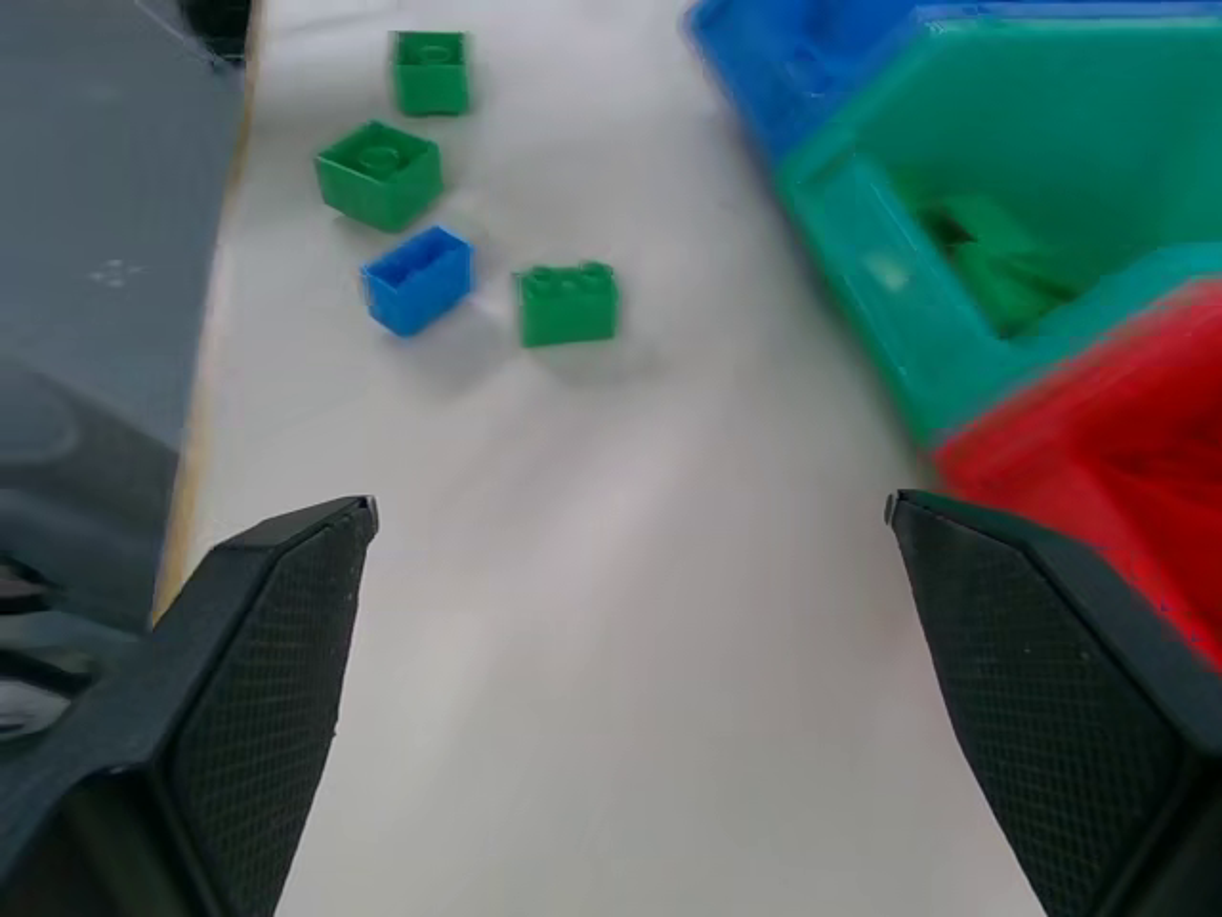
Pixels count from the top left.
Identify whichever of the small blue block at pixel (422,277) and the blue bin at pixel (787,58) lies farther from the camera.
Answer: blue bin
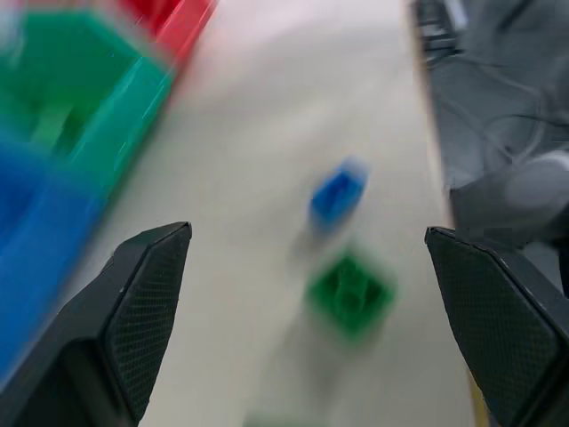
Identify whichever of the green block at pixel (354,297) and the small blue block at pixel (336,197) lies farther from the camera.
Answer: small blue block
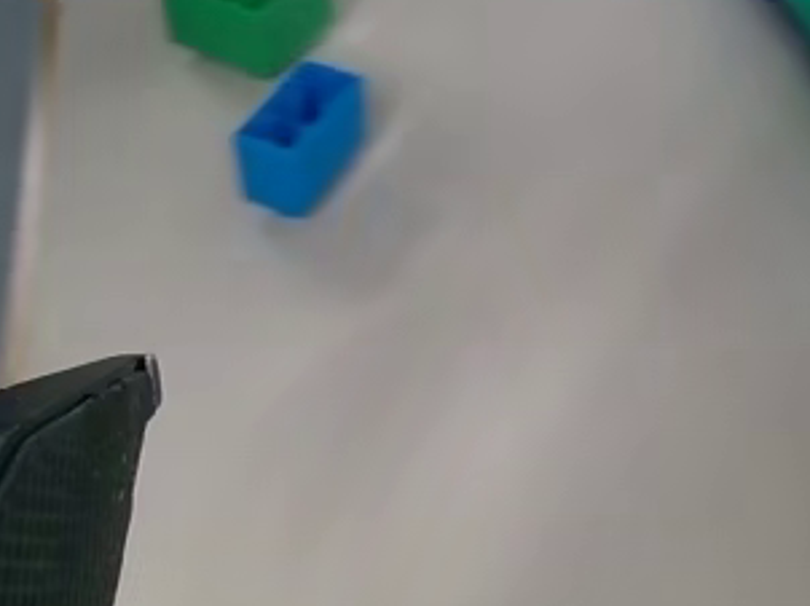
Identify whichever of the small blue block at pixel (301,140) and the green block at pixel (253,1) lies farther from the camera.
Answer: green block
